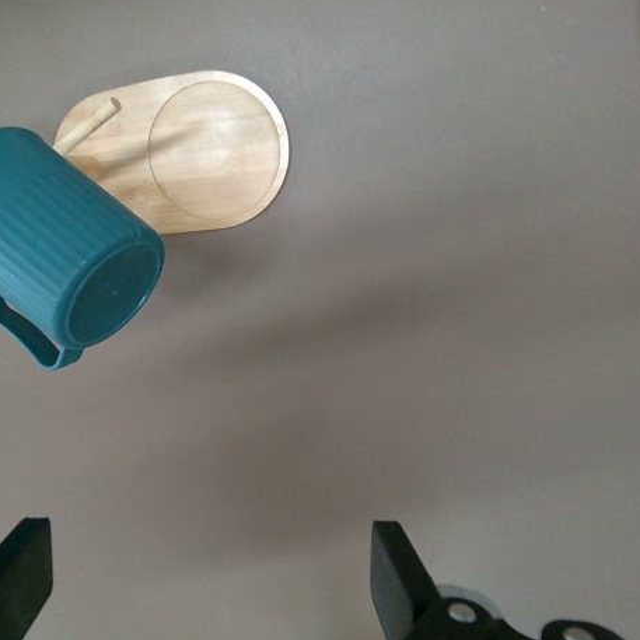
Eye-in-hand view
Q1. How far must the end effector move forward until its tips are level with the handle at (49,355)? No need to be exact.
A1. 0.16 meters

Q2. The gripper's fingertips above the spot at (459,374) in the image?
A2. No

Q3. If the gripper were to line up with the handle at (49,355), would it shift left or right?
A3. Left

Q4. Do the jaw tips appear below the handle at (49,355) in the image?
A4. Yes

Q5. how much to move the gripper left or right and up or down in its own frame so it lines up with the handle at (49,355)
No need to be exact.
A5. Left 0.11 meters / up 0.03 meters

